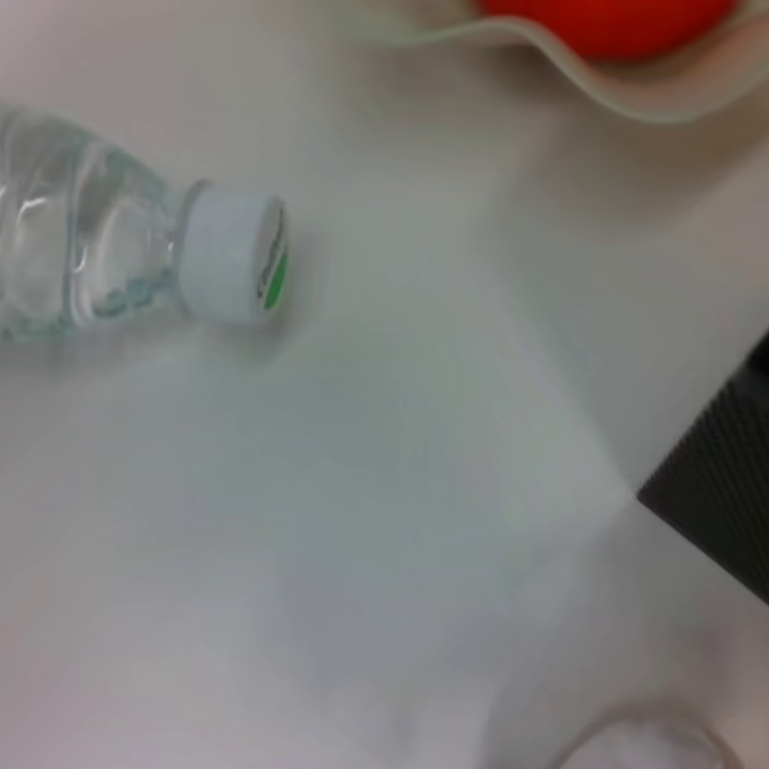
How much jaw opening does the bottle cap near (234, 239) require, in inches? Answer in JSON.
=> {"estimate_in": 1.1}
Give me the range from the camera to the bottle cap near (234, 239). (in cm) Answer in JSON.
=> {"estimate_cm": 22.3}
